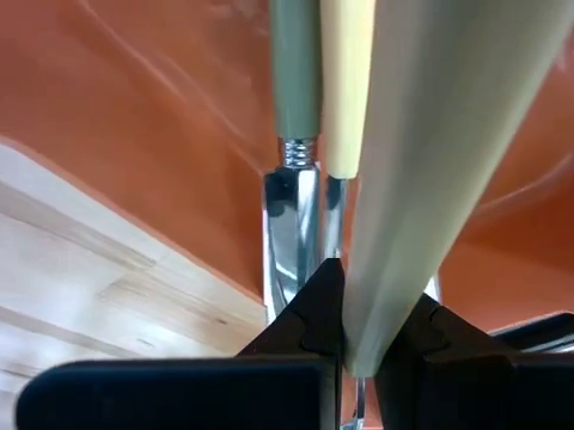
Who is nearer to the camera, the spot at [87, 154] or the spot at [209, 146]?
[A] the spot at [87, 154] [B] the spot at [209, 146]
Answer:
A
Given 0.6 m, is the spot at [5, 332] nearer the camera than that?
[A] Yes [B] No
Answer:
A
how far is it the spot at [5, 332] to the spot at [87, 154]
[A] 0.12 m [B] 0.22 m [C] 0.40 m [D] 0.07 m
Answer:
B
Depth of the spot at [236, 91] from the viewer?
[A] 0.14 m [B] 0.07 m
Answer:
A
Checking: how far is the spot at [172, 71] from my camera right now?
[A] 0.51 m [B] 0.13 m [C] 0.26 m [D] 0.07 m
Answer:
B
distance camera the spot at [200, 141]
[A] 1.22 m [B] 0.29 m [C] 0.59 m [D] 0.14 m
Answer:
D
